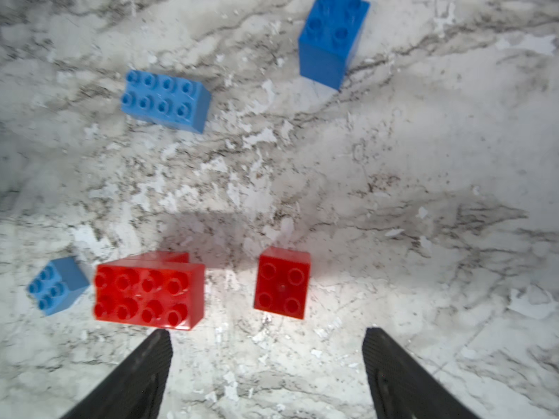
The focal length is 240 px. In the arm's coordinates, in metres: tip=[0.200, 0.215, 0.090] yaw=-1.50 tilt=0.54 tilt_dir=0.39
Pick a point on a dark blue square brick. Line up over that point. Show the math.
Dark blue square brick: pixel (333, 40)
Where the gripper would land: (277, 305)
Error right in the picture ≈ 0.032 m
Error up in the picture ≈ 0.144 m
Picture right, in the arm's axes = (cos(yaw), sin(yaw)) = (cos(-1.50), sin(-1.50)) = (0.071, -0.997)
Picture up, in the arm's axes = (-sin(yaw), cos(yaw)) = (0.997, 0.071)
Move = error right · picture right + error up · picture up = 0.032 · (0.071, -0.997) + 0.144 · (0.997, 0.071) = (0.146, -0.022) m
Goal = tip + move = (0.200, 0.215) + (0.146, -0.022) = (0.346, 0.193) m
Length of the move = √(0.146² + (-0.022)²) = 0.148 m
Lined up before moving (within 0.02 m)? 0.148 ≥ 0.02, so no
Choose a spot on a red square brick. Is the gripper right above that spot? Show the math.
Red square brick: pixel (282, 281)
Where the gripper would land: (277, 305)
Error right in the picture ≈ 0.003 m
Error up in the picture ≈ 0.014 m
Picture right, in the arm's axes = (cos(yaw), sin(yaw)) = (cos(-1.50), sin(-1.50)) = (0.071, -0.997)
Picture up, in the arm's axes = (-sin(yaw), cos(yaw)) = (0.997, 0.071)
Move = error right · picture right + error up · picture up = 0.003 · (0.071, -0.997) + 0.014 · (0.997, 0.071) = (0.014, -0.002) m
Goal = tip + move = (0.200, 0.215) + (0.014, -0.002) = (0.214, 0.213) m
Length of the move = √(0.014² + (-0.002)²) = 0.014 m
Lined up (within 0.02 m)? 0.014 < 0.02, so yes
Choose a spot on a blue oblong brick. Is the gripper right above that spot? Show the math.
Blue oblong brick: pixel (165, 100)
Where the gripper would land: (277, 305)
Error right in the picture ≈ -0.086 m
Error up in the picture ≈ 0.129 m
Picture right, in the arm's axes = (cos(yaw), sin(yaw)) = (cos(-1.50), sin(-1.50)) = (0.071, -0.997)
Picture up, in the arm's axes = (-sin(yaw), cos(yaw)) = (0.997, 0.071)
Move = error right · picture right + error up · picture up = -0.086 · (0.071, -0.997) + 0.129 · (0.997, 0.071) = (0.123, 0.095) m
Goal = tip + move = (0.200, 0.215) + (0.123, 0.095) = (0.323, 0.310) m
Length of the move = √(0.123² + 0.095²) = 0.155 m
Lined up (within 0.02 m)? 0.155 ≥ 0.02, so no
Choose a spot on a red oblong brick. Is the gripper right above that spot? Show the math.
Red oblong brick: pixel (148, 294)
Where the gripper would land: (277, 305)
Error right in the picture ≈ -0.073 m
Error up in the picture ≈ 0.007 m
Picture right, in the arm's axes = (cos(yaw), sin(yaw)) = (cos(-1.50), sin(-1.50)) = (0.071, -0.997)
Picture up, in the arm's axes = (-sin(yaw), cos(yaw)) = (0.997, 0.071)
Move = error right · picture right + error up · picture up = -0.073 · (0.071, -0.997) + 0.007 · (0.997, 0.071) = (0.002, 0.073) m
Goal = tip + move = (0.200, 0.215) + (0.002, 0.073) = (0.202, 0.288) m
Length of the move = √(0.002² + 0.073²) = 0.073 m
Lined up (within 0.02 m)? 0.073 ≥ 0.02, so no
